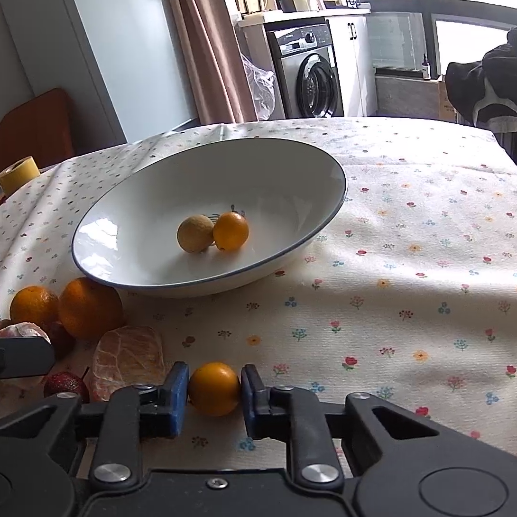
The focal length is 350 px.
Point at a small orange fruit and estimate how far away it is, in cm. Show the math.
Pixel: (213, 385)
Edge pixels: (213, 362), (213, 416)
Size in the image = 416 - 362 = 54 px
Physical size ≈ 2.0 cm
Depth = focal length × physical size / size in the image = 350 × 2.0 / 54 = 13.0 cm
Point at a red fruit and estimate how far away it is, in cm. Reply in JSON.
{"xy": [63, 381], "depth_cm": 17.4}
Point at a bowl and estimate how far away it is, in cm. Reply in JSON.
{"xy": [287, 188], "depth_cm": 27.9}
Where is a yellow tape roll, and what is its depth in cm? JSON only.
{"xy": [23, 171], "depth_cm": 54.6}
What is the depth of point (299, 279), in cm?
21.4
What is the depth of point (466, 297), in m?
0.163
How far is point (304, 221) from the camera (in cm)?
24.3
